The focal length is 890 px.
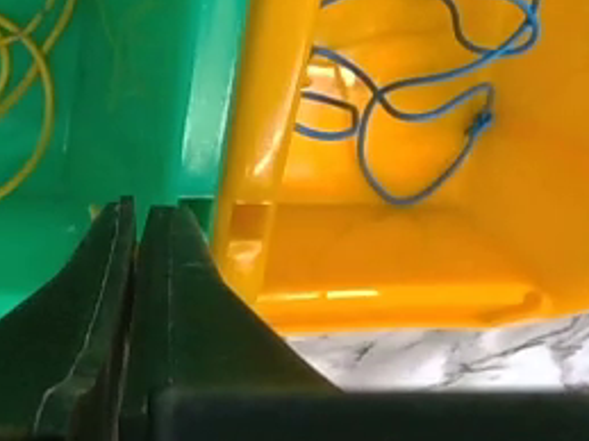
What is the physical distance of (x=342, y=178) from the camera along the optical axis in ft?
0.847

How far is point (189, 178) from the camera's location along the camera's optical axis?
0.498ft

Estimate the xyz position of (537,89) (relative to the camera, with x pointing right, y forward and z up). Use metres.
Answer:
(0.065, 0.245, 0.036)

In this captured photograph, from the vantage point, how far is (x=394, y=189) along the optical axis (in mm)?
267

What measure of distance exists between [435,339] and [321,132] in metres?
0.091

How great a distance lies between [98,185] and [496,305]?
111 mm

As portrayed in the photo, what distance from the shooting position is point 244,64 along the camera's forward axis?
147 mm

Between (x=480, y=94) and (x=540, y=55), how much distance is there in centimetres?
2.4

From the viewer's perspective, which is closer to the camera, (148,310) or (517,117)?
(148,310)

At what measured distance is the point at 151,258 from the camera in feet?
0.378

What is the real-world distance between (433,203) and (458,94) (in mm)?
34

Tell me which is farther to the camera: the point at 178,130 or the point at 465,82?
the point at 465,82

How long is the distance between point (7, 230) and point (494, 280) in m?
0.125

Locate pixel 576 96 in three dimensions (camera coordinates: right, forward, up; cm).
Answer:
(7.1, 23.3, 3.2)

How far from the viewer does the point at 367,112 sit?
0.246 meters

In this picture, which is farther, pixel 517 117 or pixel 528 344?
pixel 528 344

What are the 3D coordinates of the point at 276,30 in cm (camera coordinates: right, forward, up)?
(-0.3, 14.6, 3.1)

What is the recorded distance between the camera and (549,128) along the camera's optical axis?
243mm

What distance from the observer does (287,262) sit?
225 mm

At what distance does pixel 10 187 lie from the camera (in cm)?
21.4

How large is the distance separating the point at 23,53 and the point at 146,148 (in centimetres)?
6.5

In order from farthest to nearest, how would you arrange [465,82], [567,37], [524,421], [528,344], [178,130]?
[528,344], [465,82], [567,37], [178,130], [524,421]

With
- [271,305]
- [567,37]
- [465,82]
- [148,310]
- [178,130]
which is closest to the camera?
[148,310]
